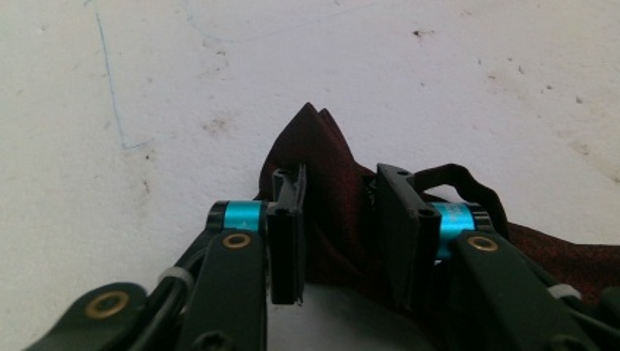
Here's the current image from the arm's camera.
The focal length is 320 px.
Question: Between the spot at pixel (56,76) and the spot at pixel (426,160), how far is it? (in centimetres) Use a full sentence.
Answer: The vector from the spot at pixel (426,160) to the spot at pixel (56,76) has a length of 20.0 centimeters.

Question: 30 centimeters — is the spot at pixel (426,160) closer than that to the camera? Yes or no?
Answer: Yes.

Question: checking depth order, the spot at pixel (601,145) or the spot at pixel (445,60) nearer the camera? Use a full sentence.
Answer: Of the spot at pixel (601,145) and the spot at pixel (445,60), the camera is closer to the spot at pixel (601,145).

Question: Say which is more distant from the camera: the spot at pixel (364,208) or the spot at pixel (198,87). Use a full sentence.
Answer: Of the pair the spot at pixel (364,208) and the spot at pixel (198,87), the one farther out is the spot at pixel (198,87).

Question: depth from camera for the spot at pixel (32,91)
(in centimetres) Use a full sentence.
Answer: The spot at pixel (32,91) is at a depth of 16.8 centimeters.

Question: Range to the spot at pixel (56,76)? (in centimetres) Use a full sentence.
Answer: Along the camera's viewing axis, the spot at pixel (56,76) is 17.4 centimeters out.

